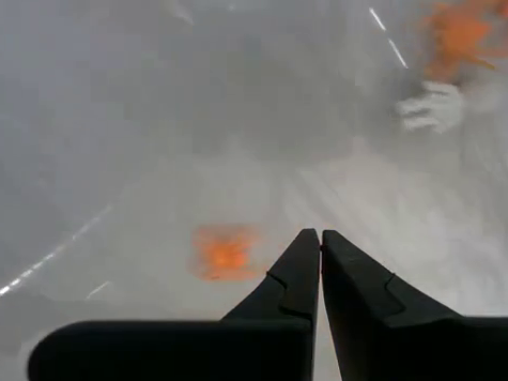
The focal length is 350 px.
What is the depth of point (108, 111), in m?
0.131
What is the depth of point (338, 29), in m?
0.120
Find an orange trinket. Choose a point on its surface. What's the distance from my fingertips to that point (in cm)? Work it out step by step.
Where the fingertips would meet: at (326, 250), depth ≈ 10.9 cm
Orange trinket: at (225, 254), depth ≈ 15.8 cm
Ahead = object depth - fingertip depth = 15.8 - 10.9 = 4.9 cm
Right of the fingertips ≈ -4.1 cm
Down from the fingertips ≈ 1.0 cm
Total distance = √(ahead² + right² + down²) = √(4.9² + (-4.1)² + 1.0²) = 6.5 cm
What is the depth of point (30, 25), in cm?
11.9
